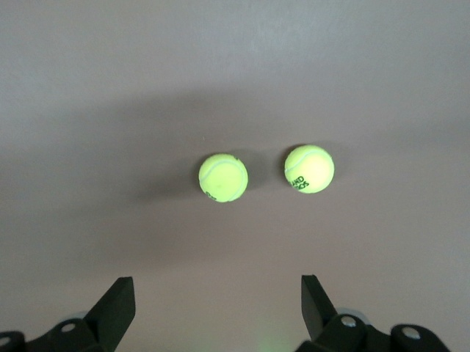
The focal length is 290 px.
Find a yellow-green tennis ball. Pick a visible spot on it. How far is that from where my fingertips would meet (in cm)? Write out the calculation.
Where the fingertips would meet: at (218, 280), depth ≈ 16.4 cm
Yellow-green tennis ball: at (222, 172), depth ≈ 37.1 cm
Ahead = object depth - fingertip depth = 37.1 - 16.4 = 20.7 cm
Right of the fingertips ≈ -0.7 cm
Down from the fingertips ≈ -6.6 cm
Total distance = √(ahead² + right² + down²) = √(20.7² + (-0.7)² + (-6.6)²) = 21.7 cm
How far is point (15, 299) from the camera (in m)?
0.503
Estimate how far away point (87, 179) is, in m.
0.426
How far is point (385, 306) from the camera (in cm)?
53.8
